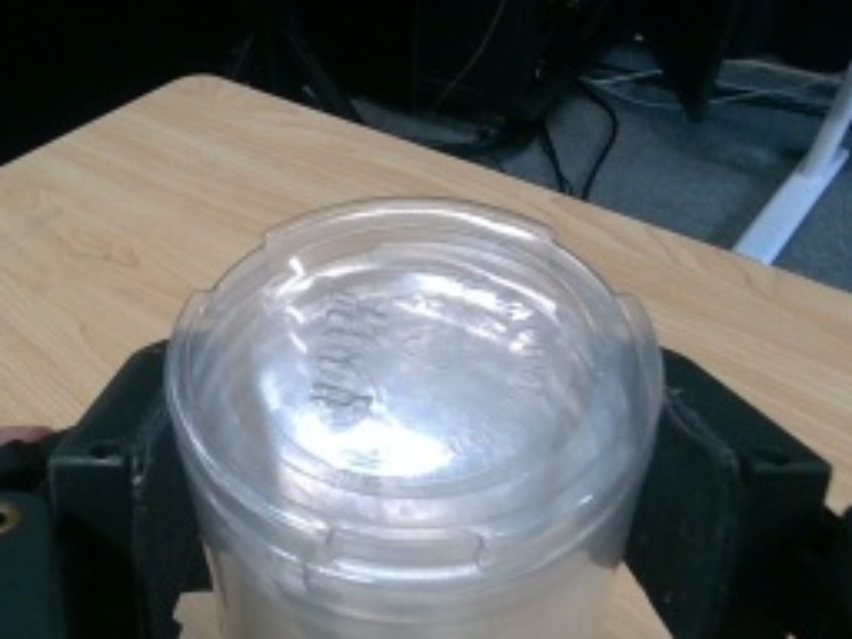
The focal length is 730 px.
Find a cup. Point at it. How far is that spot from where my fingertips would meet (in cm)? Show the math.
Where the fingertips would meet: at (385, 397), depth ≈ 11.2 cm
Cup: at (414, 364), depth ≈ 8.2 cm
Forward = object depth − fingertip depth = 8.2 − 11.2 = -3.0 cm
Right of the fingertips ≈ 0.1 cm
Down from the fingertips ≈ -0.5 cm
Straight-line distance = √(forward² + right² + down²) = √((-3.0)² + 0.1² + (-0.5)²) = 3.0 cm
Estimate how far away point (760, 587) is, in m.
0.072
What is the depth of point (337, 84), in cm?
150.3
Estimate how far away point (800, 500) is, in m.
0.069
